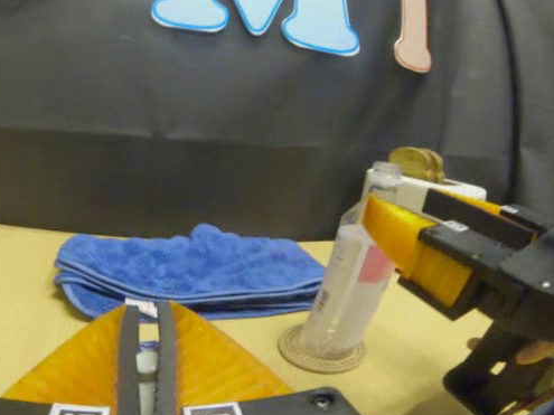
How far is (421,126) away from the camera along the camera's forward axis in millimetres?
777

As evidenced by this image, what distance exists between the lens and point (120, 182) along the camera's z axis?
0.510 meters

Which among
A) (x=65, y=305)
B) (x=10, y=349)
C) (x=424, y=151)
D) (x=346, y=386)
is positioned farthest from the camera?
(x=424, y=151)

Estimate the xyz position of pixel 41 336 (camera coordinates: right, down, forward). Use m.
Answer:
(-0.197, 0.146, 0.259)

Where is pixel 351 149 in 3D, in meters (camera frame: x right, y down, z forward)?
(0.151, -0.121, 0.689)

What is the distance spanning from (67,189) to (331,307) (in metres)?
0.423

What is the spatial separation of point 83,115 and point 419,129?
0.701 m

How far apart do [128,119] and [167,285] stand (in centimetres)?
28.9

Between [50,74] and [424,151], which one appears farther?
[424,151]

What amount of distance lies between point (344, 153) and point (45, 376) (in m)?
0.657

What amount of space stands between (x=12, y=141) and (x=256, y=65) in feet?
1.363

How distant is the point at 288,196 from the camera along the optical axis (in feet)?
2.154

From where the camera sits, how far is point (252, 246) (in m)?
0.502

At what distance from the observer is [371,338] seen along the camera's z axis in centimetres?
37.8

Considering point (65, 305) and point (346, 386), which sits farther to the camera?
point (65, 305)

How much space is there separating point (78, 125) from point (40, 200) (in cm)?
15.1

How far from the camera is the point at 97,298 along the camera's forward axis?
12.96 inches

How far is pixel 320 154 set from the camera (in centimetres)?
65.8

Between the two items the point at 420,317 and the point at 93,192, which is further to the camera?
the point at 93,192

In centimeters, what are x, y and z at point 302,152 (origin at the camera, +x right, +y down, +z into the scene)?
(4.8, -10.8, 63.9)

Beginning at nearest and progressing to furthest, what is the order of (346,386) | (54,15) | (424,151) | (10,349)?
(10,349) < (346,386) < (54,15) < (424,151)

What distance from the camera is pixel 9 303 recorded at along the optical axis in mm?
283

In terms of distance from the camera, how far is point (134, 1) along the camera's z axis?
0.428m
